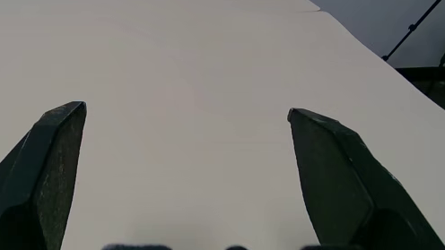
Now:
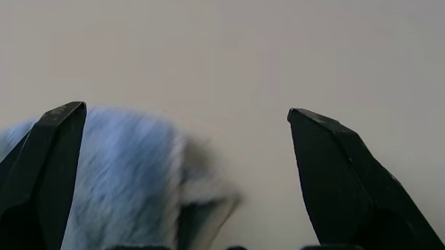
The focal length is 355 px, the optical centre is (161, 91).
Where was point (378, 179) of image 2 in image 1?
on the gripper
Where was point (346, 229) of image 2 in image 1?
on the gripper
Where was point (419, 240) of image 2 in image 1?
on the gripper
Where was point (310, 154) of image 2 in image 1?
on the gripper
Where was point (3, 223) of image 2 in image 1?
on the gripper
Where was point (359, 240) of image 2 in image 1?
on the gripper
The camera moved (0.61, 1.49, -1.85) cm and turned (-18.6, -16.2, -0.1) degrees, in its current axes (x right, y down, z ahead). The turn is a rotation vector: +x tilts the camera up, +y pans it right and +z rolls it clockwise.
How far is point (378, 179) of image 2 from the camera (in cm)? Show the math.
Match in image 1: it moves with the camera, so can't triangulate
Depth ≈ 8.0 cm
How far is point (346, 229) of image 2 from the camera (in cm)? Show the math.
Match in image 1: it moves with the camera, so can't triangulate
Depth ≈ 8.2 cm
